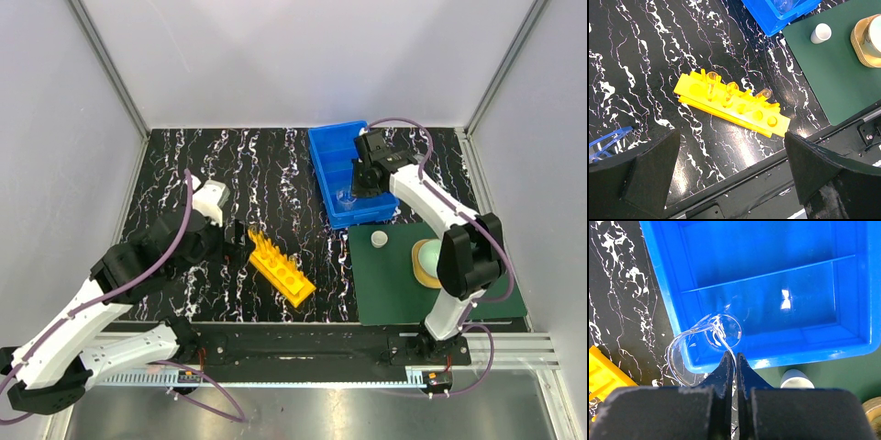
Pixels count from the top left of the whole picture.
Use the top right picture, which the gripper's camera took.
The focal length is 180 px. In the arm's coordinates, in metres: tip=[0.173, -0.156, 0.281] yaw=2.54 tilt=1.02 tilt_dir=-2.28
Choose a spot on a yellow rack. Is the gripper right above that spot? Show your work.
Yellow rack: pixel (730, 104)
Where the gripper would land: (714, 136)
Error right in the image: about 0.024 m
Error up in the image: about 0.059 m
Image right, in the arm's axes = (cos(yaw), sin(yaw)) = (cos(2.54), sin(2.54)) = (-0.824, 0.566)
Image up, in the arm's axes = (-sin(yaw), cos(yaw)) = (-0.566, -0.824)
Move = error right * image right + error up * image up = 0.024 * (-0.824, 0.566) + 0.059 * (-0.566, -0.824) = (-0.053, -0.035) m
Target = tip + move = (0.173, -0.156) + (-0.053, -0.035) = (0.120, -0.191) m
Distance to move = sqrt((-0.053)^2 + (-0.035)^2) = 0.064 m
Lined up (within 0.02 m)? 0.064 >= 0.02, so no
